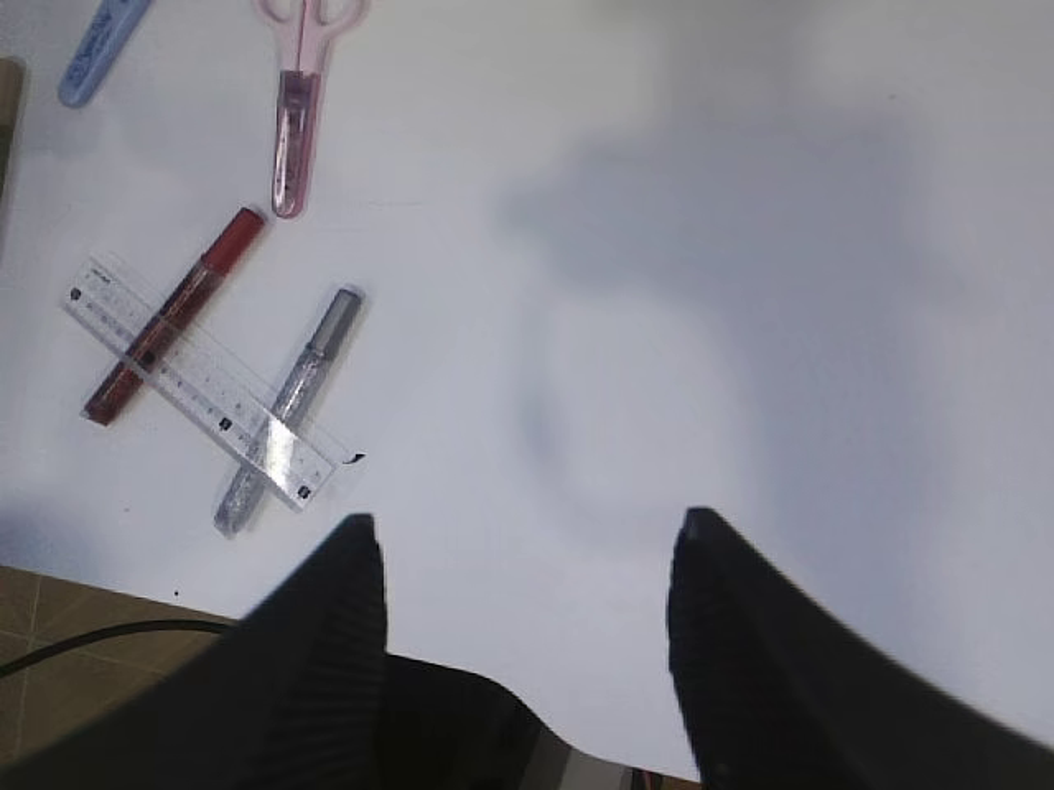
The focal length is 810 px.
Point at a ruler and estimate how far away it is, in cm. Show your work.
Pixel: (195, 377)
Edge pixels: (78, 274), (324, 485)
Span in pixels = √((324 − 78)² + (485 − 274)²) = 324 px
Physical span ≈ 16.4 cm
Distance from the camera = focal length × physical span ÷ span in pixels = 810 × 16.4 ÷ 324 = 41.0 cm
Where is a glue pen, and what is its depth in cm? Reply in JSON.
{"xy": [218, 262], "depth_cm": 38.5}
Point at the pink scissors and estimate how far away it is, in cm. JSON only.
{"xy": [302, 33], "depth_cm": 38.6}
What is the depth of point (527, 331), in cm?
36.9
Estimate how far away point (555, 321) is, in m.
0.367
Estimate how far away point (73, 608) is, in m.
1.283
